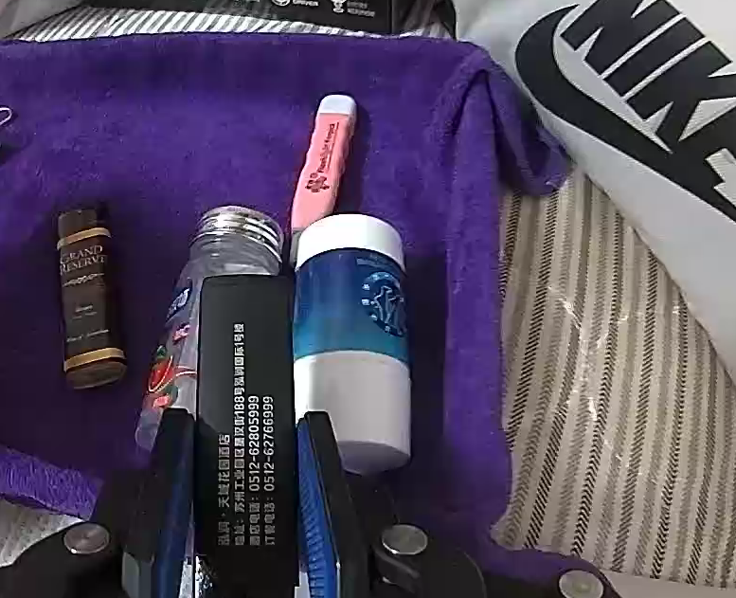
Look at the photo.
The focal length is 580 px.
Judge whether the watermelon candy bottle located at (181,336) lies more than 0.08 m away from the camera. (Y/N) Y
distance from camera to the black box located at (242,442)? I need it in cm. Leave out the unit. 11.4
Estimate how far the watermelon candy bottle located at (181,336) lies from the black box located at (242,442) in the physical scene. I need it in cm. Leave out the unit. 5.8
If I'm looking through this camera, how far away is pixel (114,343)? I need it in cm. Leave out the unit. 18.8
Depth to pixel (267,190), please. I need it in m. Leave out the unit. 0.236
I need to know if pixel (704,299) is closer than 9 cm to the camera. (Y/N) N
